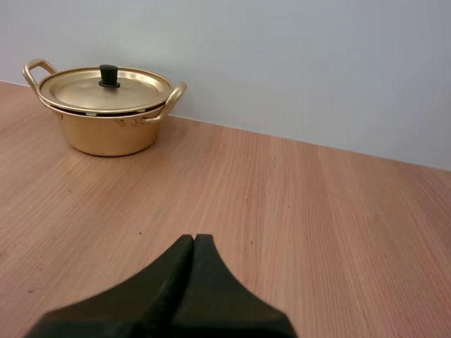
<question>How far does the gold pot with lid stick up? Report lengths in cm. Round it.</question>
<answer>9 centimeters</answer>
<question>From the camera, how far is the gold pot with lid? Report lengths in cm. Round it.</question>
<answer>31 centimeters</answer>
